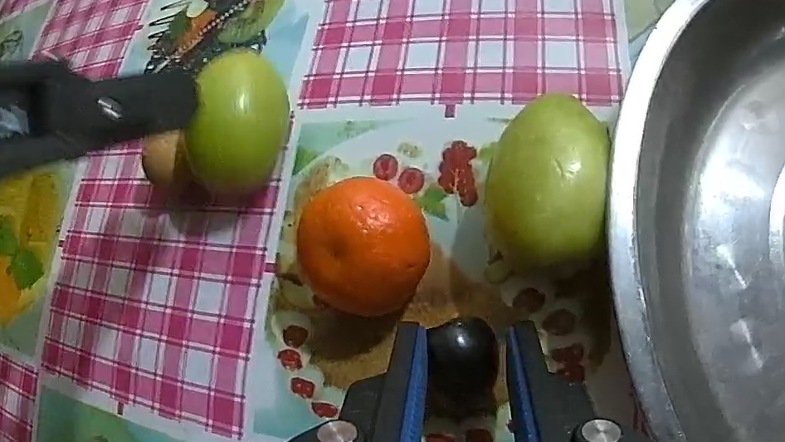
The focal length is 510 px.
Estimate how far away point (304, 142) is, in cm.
18.4
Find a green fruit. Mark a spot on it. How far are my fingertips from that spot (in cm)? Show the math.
Where the fingertips would meet: at (464, 347), depth ≈ 12.9 cm
Green fruit: at (547, 177), depth ≈ 12.7 cm
Forward = object depth - fingertip depth = 12.7 - 12.9 = -0.2 cm
Right of the fingertips ≈ 2.1 cm
Down from the fingertips ≈ -4.4 cm
Distance = √(forward² + right² + down²) = √((-0.2)² + 2.1² + (-4.4)²) = 4.9 cm
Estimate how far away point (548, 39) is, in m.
0.18
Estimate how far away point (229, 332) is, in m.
0.16
